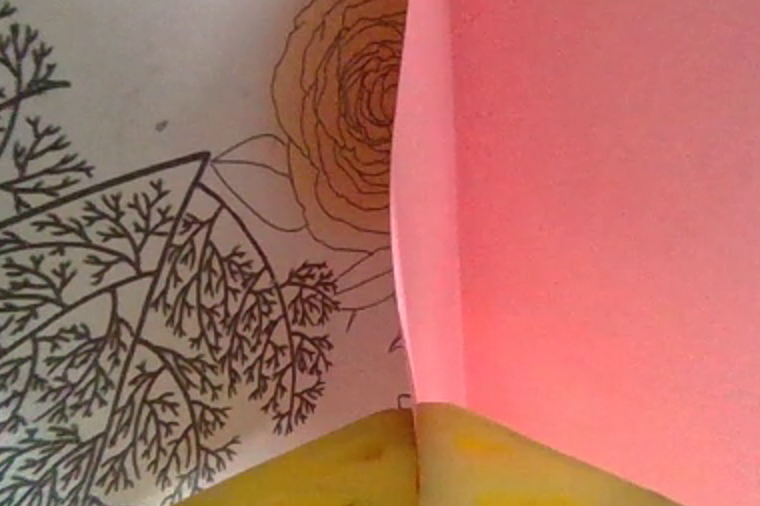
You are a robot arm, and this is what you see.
Report the depth value at the paper located at (721,135). Give it in centimeters.
Answer: Roughly 10.8 centimetres.
State the lateral offset of the paper located at (721,135) with respect to the gripper tips. Give it in centimeters.
Answer: 4.2 centimetres right.
Looking through the wrist camera, do I go up or down to face the paper located at (721,135) head-on?
Answer: Up.
